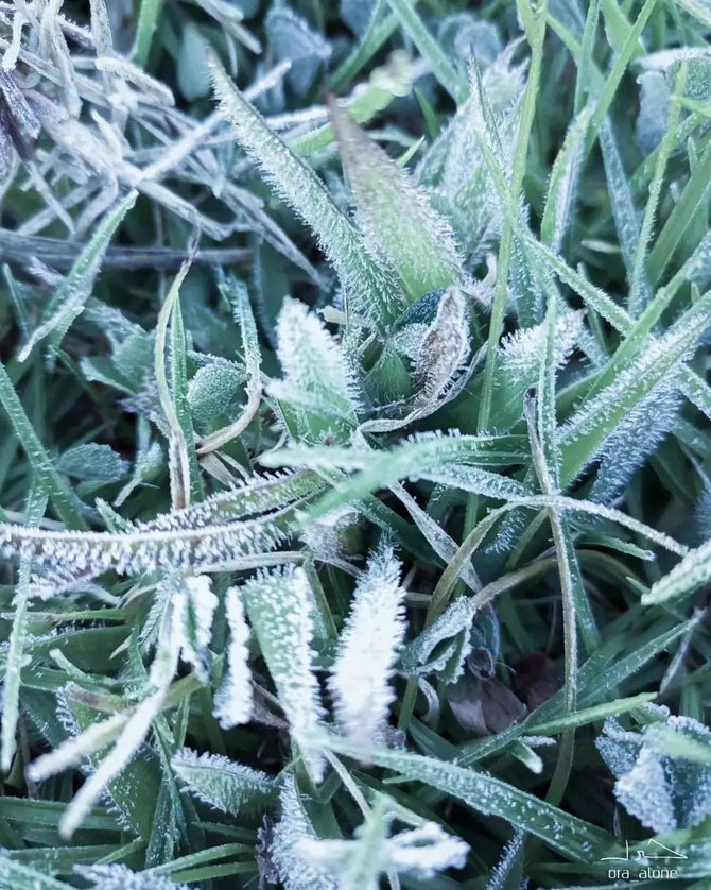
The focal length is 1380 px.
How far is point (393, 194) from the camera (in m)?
0.18
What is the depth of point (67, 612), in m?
0.19
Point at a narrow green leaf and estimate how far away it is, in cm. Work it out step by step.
Pixel: (492, 800)
Opposite edges: (329, 736), (607, 846)
Size in pixels = √((607 − 329)² + (846 − 736)²) = 299 px
True size ≈ 3.6 cm
Distance from the camera = focal length × true size ÷ size in pixels = 1380 × 3.6 ÷ 299 = 16.6 cm
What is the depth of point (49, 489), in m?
0.19
